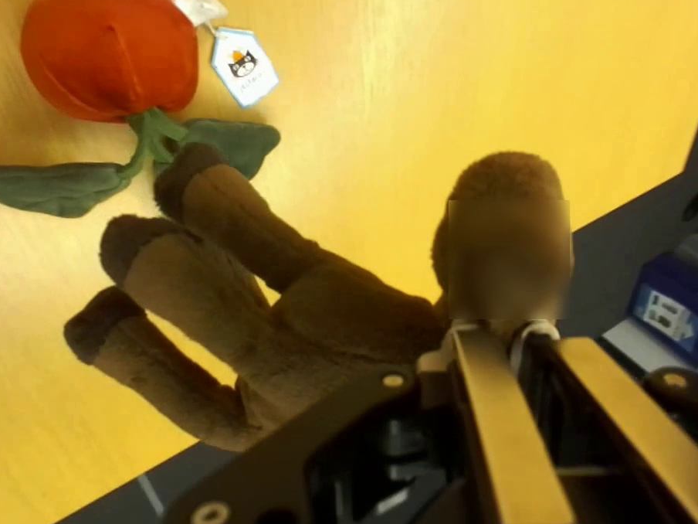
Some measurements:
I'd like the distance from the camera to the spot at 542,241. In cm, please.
Maybe 13.6 cm.
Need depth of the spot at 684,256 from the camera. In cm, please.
Looks like 324.1 cm.
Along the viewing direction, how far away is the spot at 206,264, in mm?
I'd estimate 187 mm.
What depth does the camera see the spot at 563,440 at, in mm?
About 122 mm from the camera.
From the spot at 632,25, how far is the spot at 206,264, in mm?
549 mm or so.
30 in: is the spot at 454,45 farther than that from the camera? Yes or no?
No.
